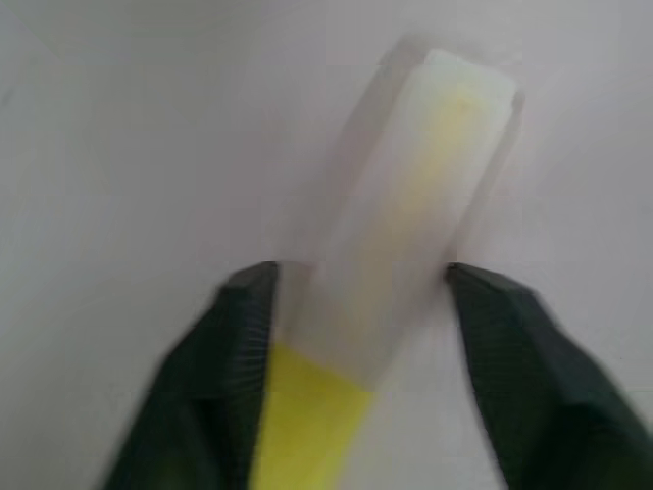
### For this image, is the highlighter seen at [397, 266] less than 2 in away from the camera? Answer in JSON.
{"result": false}

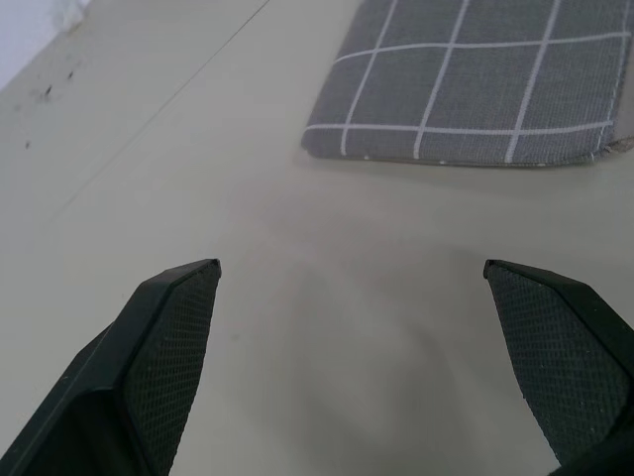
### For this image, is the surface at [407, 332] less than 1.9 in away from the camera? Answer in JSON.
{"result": false}

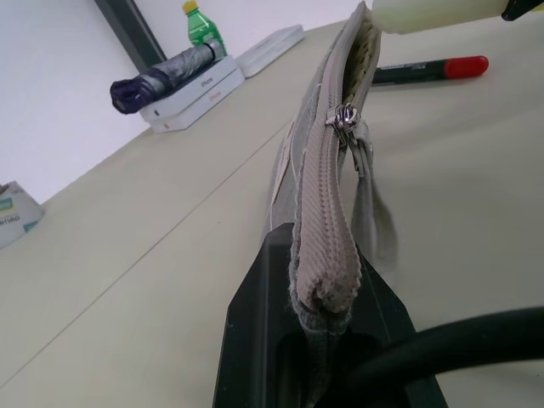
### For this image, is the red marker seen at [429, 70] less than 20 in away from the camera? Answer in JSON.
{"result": true}

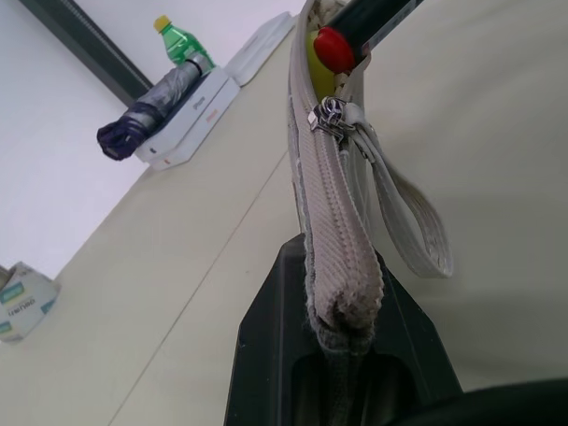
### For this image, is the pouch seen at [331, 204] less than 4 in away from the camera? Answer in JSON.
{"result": true}

